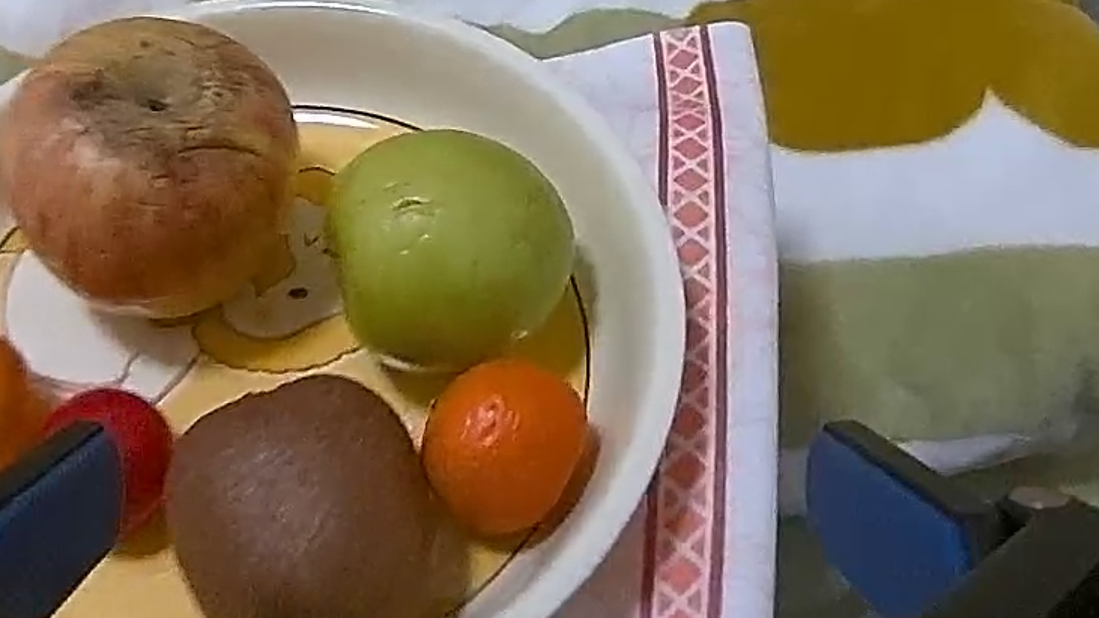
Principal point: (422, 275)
Give the position of the kiwi in the camera frame (x right, y down, z forward), in metres.
(-0.025, 0.071, 0.196)

Relative to the camera, where is the green apple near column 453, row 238? Axes are x right, y down, z forward; units are metres.
(0.000, 0.015, 0.232)

